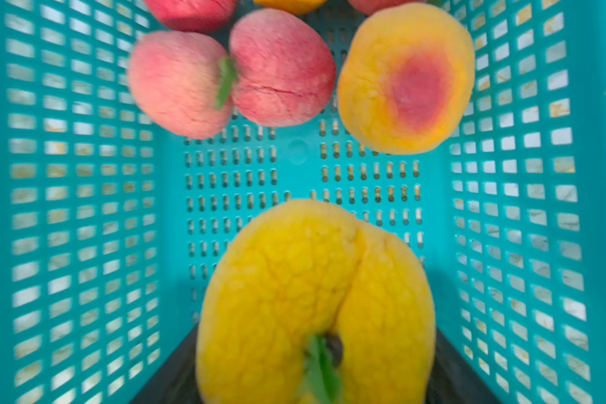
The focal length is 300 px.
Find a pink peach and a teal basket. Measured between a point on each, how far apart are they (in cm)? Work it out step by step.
Pink peach: pixel (280, 52), depth: about 15.0 cm
Teal basket: pixel (97, 210), depth: about 16.3 cm
Difference in the image plane: about 12.8 cm
Depth difference = 16.3 - 15.0 = 1.3 cm
Total distance = sqrt(difference in the image plane^2 + depth difference^2) = sqrt(12.8^2 + 1.3^2) = 12.9 cm
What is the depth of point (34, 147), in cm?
13.6
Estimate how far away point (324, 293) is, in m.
0.068
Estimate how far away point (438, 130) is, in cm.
14.7
